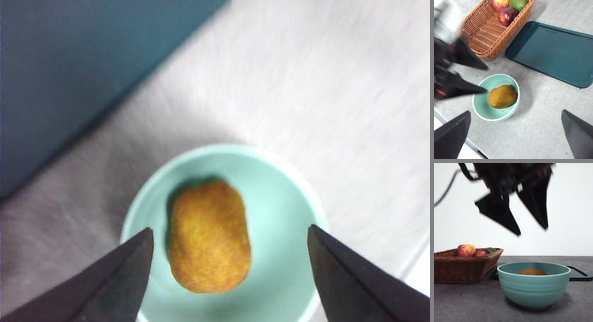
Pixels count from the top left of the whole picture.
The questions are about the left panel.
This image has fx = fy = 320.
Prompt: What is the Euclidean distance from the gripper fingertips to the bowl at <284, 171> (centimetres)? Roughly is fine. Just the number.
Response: 9

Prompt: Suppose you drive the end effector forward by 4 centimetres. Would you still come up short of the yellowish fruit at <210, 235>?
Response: Yes

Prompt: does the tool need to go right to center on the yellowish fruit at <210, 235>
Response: No

